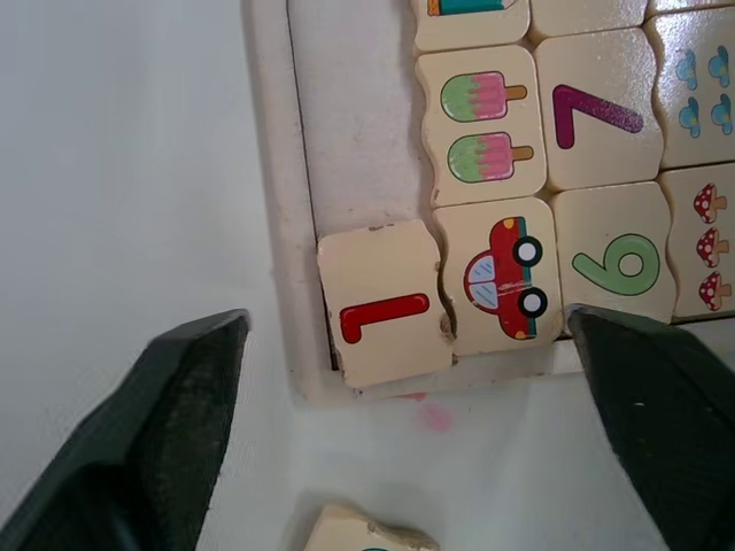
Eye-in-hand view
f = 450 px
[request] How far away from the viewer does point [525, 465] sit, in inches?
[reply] 5
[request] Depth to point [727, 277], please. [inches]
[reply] 4
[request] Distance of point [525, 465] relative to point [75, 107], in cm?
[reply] 14
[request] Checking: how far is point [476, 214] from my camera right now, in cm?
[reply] 11
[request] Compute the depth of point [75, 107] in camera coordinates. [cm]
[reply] 11
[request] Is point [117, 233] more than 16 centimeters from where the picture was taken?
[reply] Nope.
